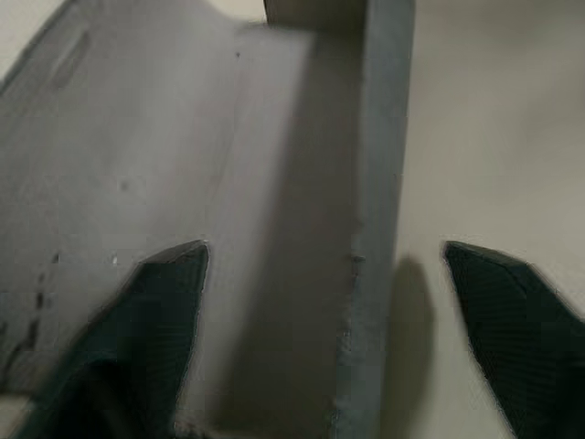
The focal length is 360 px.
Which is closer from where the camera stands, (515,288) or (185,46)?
(515,288)

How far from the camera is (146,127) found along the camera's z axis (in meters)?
0.125

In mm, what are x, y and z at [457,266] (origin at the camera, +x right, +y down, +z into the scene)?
(42, 12, 91)

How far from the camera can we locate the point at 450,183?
117 millimetres

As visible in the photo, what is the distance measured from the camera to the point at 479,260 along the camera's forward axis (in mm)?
84

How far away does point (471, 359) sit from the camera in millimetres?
96

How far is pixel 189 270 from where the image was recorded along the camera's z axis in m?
0.088

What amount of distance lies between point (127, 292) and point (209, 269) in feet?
0.123

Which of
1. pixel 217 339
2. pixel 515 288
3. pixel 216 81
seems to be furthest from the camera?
pixel 216 81

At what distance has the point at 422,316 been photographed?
10.0 cm

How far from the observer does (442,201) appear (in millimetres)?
114

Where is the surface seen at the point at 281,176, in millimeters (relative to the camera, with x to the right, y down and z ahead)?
(-4, -15, 121)

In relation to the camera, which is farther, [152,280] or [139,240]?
[139,240]

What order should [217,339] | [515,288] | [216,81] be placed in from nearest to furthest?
[515,288] → [217,339] → [216,81]

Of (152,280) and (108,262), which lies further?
(108,262)

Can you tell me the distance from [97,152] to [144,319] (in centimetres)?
7.4

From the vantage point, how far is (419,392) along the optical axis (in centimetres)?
9.3

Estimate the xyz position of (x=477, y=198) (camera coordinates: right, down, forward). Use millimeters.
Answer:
(60, -7, 117)

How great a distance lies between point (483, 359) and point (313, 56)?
12.5 centimetres

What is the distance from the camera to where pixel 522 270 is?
0.244 feet

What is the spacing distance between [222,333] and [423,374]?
5.5 centimetres

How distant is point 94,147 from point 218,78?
0.179 ft
